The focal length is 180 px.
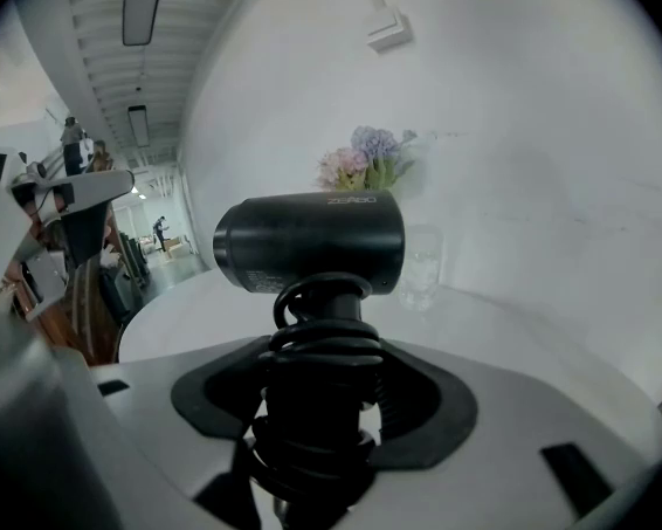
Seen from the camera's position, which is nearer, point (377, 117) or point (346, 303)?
point (346, 303)

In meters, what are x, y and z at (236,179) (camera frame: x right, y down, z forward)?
(-0.532, -0.479, 0.860)

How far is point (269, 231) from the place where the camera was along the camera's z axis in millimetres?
104

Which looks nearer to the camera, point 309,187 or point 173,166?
point 309,187

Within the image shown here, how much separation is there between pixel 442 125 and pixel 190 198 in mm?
3412

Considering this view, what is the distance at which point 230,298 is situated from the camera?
16.30 inches

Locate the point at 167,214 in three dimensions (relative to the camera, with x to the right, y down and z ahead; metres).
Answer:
(-4.904, -1.453, 4.023)

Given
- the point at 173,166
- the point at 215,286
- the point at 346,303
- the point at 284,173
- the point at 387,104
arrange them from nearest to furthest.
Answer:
the point at 346,303, the point at 387,104, the point at 215,286, the point at 284,173, the point at 173,166

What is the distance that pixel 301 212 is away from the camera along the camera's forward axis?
0.105 meters

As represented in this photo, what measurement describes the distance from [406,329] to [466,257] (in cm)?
19.0

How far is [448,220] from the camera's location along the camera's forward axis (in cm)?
30.3

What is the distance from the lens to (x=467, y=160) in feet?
0.782

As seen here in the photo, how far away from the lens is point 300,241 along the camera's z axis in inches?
4.09

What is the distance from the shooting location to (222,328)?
32.2cm

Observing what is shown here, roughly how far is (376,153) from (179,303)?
1.991 feet

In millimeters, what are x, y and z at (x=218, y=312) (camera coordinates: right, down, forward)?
(-265, 116, 369)

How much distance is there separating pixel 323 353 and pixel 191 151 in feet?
8.655

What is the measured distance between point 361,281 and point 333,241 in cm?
2.9

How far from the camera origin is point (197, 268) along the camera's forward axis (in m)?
3.931

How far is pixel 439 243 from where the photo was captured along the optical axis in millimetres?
322

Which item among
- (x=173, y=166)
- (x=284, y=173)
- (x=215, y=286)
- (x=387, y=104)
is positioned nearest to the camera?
(x=387, y=104)

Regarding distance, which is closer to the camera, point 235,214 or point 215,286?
point 235,214

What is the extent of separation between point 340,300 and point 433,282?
24.6 centimetres
